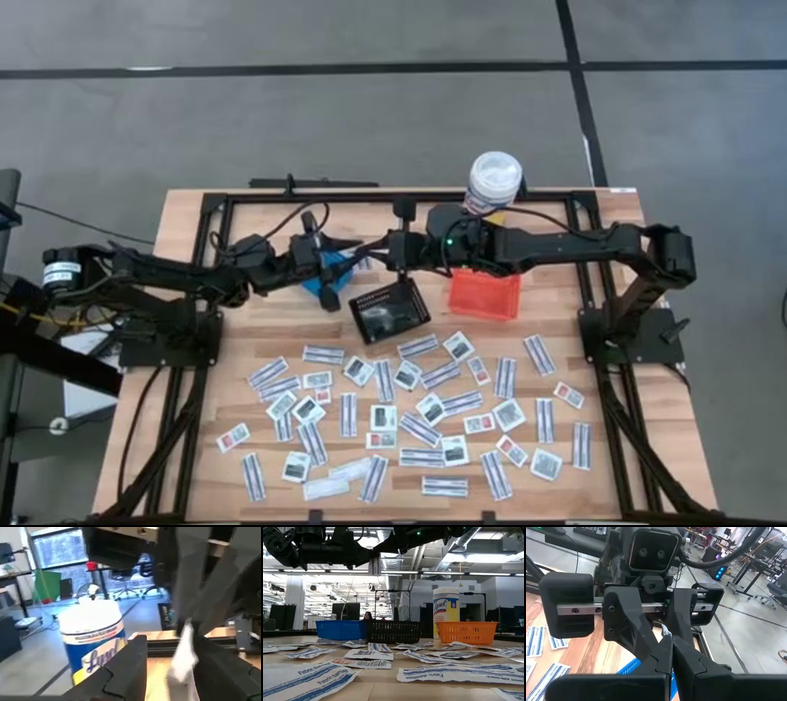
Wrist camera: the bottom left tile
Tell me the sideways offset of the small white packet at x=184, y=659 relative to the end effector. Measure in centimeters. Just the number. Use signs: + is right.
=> +0.3
